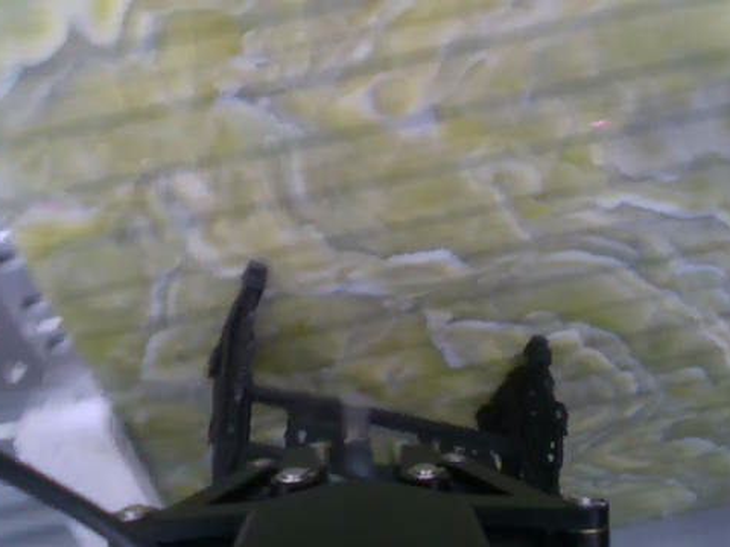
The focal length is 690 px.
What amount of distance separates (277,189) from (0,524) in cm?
45.0

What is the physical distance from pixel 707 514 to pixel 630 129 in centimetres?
52.7

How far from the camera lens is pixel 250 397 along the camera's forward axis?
1.484ft

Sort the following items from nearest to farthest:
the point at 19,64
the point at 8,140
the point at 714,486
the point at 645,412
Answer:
the point at 19,64
the point at 8,140
the point at 645,412
the point at 714,486

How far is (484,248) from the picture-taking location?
1.658ft

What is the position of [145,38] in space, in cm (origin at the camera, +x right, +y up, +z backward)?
(-12.4, 13.2, -38.9)

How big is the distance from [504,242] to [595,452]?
0.965 ft

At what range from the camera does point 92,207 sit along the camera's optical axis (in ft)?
1.490

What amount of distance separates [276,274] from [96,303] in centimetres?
13.2

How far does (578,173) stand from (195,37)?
26.4 centimetres

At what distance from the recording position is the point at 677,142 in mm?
461

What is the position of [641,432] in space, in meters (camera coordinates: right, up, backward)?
(0.267, -0.154, -0.667)

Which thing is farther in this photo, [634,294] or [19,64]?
[634,294]

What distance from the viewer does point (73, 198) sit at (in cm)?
44.9

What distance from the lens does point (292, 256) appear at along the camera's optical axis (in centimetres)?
49.4

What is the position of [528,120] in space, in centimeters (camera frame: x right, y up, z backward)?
(10.5, 9.9, -44.1)

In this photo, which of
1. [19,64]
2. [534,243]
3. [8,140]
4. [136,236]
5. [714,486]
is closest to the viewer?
[19,64]

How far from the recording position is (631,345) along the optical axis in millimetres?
586

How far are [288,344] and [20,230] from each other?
0.208 metres

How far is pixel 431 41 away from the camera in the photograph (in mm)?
403

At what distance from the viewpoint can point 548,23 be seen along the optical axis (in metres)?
0.402

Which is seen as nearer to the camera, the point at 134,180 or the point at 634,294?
the point at 134,180

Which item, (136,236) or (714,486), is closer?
(136,236)
